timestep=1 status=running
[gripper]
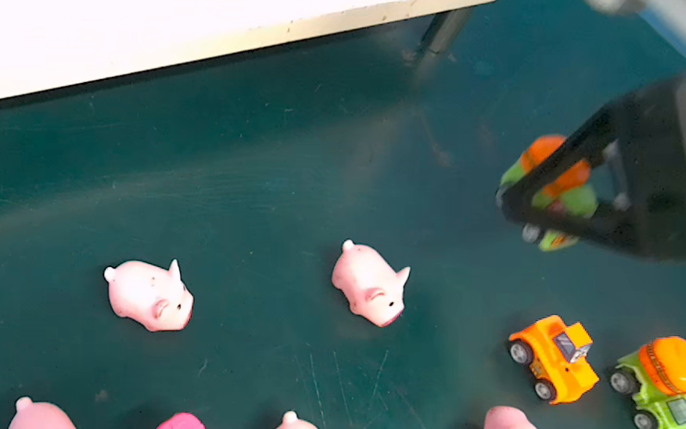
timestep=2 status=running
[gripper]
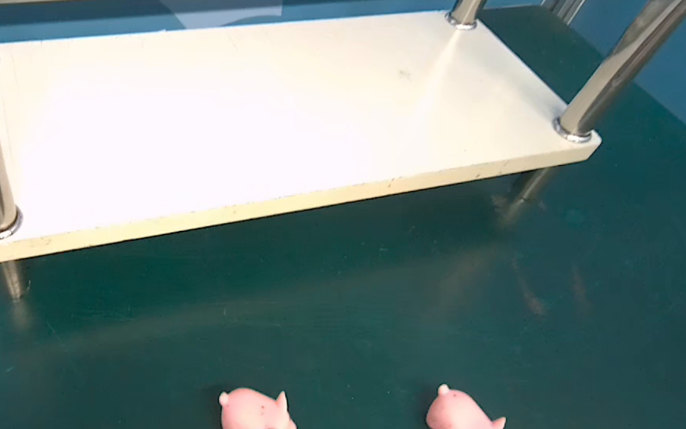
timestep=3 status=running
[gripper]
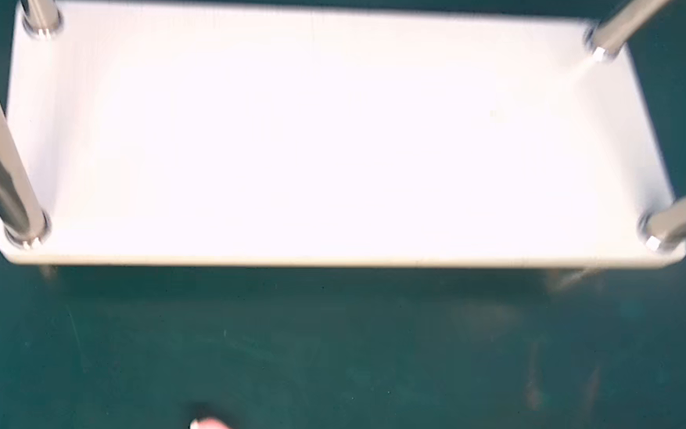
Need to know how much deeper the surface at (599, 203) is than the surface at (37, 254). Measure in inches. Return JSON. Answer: {"result_in": 6.4}
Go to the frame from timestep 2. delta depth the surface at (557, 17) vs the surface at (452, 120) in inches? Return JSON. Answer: {"result_in": 13.6}
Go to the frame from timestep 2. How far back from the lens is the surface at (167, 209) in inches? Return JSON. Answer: {"result_in": 12.6}
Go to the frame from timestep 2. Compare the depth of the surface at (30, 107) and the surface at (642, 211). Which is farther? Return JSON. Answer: {"result": "surface at (642, 211)"}
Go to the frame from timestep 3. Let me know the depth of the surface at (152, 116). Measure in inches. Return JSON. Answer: {"result_in": 14.5}
